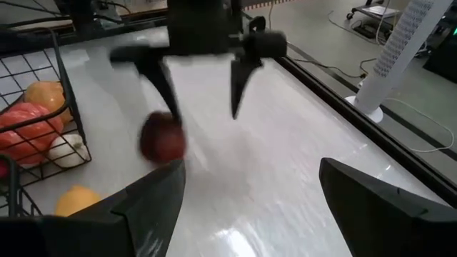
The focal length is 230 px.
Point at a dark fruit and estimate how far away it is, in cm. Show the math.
Position in the image: (162, 139)
Edges: (140, 137), (184, 137)
Apparent span = 184 - 140 = 44 px
Real span ≈ 6.1 cm
Distance = focal length · real span / apparent span = 230 · 6.1 / 44 = 31.9 cm
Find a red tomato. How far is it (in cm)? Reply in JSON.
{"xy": [24, 111], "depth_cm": 28.5}
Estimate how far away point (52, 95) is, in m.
0.33
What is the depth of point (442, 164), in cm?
145.0
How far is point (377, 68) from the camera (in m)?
1.39
